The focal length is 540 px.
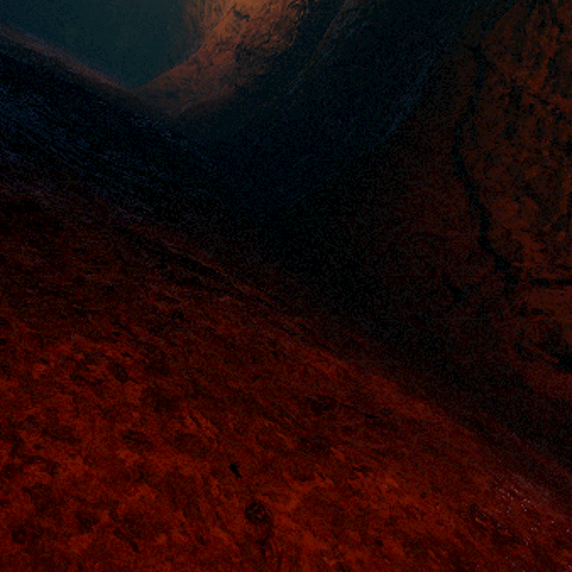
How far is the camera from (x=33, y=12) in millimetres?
13139

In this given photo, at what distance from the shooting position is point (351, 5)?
7245 mm

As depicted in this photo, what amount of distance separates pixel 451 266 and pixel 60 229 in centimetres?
303

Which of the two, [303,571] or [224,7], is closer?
[303,571]

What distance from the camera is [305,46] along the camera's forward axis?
8.30 meters

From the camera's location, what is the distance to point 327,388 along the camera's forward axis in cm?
247

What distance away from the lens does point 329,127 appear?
681 centimetres

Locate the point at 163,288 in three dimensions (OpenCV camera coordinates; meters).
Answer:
(-0.54, 0.01, 2.30)

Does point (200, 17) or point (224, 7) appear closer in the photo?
point (224, 7)

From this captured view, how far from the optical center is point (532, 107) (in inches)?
180

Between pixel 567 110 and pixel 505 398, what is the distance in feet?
7.43

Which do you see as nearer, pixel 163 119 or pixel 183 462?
pixel 183 462

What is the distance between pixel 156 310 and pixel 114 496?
39.3 inches

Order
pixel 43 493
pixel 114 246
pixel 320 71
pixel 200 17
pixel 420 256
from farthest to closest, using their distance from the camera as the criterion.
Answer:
pixel 200 17, pixel 320 71, pixel 420 256, pixel 114 246, pixel 43 493

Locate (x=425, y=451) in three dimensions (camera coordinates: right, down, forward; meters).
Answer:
(0.55, 0.66, 2.32)

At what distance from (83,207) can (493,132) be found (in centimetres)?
347

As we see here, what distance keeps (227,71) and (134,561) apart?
380 inches

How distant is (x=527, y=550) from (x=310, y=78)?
6.51 metres

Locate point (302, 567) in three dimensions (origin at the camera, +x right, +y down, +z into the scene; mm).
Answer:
(28, 682, 1369)

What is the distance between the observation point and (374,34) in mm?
6505

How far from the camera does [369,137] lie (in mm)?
6109

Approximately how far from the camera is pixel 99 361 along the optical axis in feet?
5.41

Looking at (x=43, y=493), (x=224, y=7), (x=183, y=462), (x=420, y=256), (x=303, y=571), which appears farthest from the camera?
(x=224, y=7)
